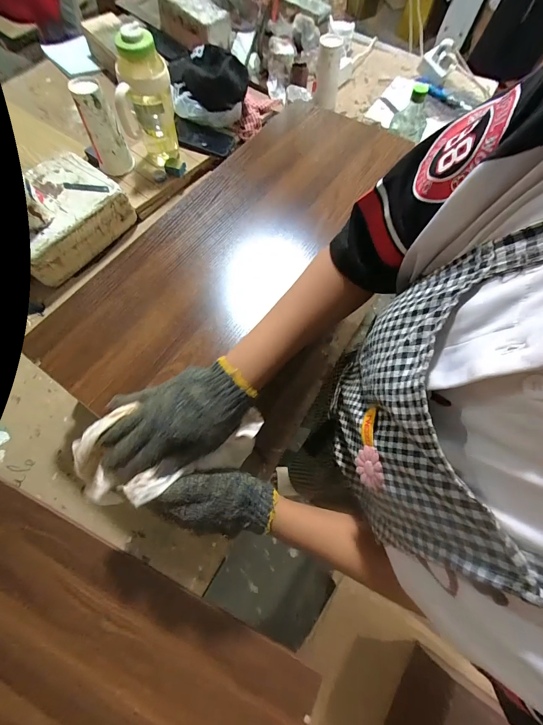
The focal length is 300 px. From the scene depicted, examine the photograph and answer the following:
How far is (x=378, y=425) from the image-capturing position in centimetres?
28.7

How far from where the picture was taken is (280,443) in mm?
543

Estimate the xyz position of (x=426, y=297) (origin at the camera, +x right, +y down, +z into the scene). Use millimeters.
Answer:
(122, -51, 238)

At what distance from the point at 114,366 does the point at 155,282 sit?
0.140 meters

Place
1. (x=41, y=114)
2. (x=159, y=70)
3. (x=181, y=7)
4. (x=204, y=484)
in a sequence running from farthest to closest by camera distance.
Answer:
1. (x=181, y=7)
2. (x=41, y=114)
3. (x=159, y=70)
4. (x=204, y=484)

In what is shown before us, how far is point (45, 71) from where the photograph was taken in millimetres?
967

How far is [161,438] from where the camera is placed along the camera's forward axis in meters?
0.316

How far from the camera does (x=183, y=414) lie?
0.318m

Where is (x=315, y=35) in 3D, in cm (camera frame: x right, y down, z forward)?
(16.4, -121.7, 112.9)

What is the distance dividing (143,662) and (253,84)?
1.514m

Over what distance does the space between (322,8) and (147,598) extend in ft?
5.990

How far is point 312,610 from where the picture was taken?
1118 millimetres

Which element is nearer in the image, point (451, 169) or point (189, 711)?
point (451, 169)

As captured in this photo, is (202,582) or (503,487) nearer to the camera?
(503,487)

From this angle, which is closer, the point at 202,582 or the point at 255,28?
the point at 202,582

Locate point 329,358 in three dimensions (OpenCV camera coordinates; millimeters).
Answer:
(119, -9, 626)

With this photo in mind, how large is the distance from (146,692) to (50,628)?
0.534ft

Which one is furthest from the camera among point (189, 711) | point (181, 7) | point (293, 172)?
point (181, 7)

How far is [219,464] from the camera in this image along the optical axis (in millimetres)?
354

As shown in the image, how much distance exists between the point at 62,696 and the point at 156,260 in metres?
0.622

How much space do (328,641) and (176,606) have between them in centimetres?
87.4

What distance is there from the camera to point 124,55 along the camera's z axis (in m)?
0.640

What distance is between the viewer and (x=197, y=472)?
0.346 meters
